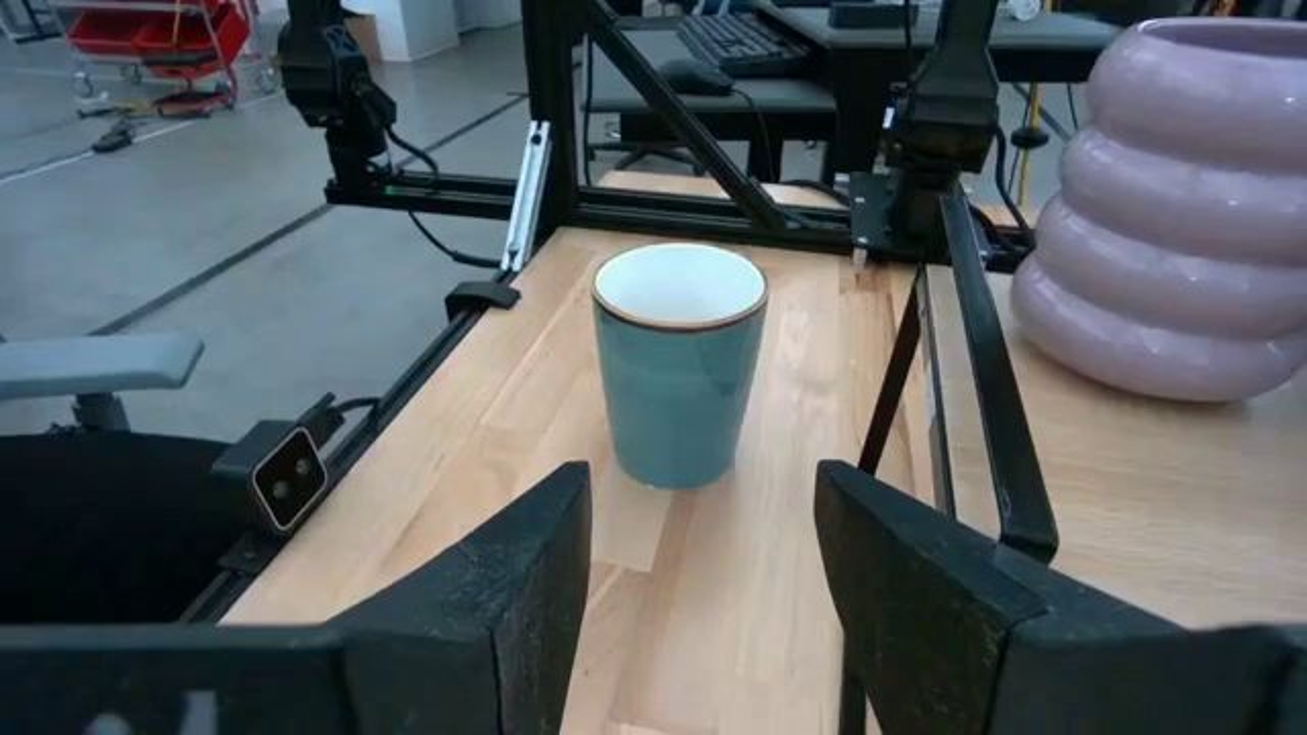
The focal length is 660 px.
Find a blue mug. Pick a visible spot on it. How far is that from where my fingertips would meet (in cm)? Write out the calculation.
Where the fingertips would meet: at (711, 484), depth ≈ 10.9 cm
Blue mug: at (679, 292), depth ≈ 34.1 cm
Ahead = object depth - fingertip depth = 34.1 - 10.9 = 23.2 cm
Right of the fingertips ≈ 0.6 cm
Down from the fingertips ≈ -5.9 cm
Straight-line distance = sqrt(ahead^2 + right^2 + down^2) = sqrt(23.2^2 + 0.6^2 + (-5.9)^2) = 23.9 cm
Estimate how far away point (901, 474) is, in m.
0.396
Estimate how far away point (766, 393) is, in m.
0.464
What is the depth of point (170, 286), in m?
2.081
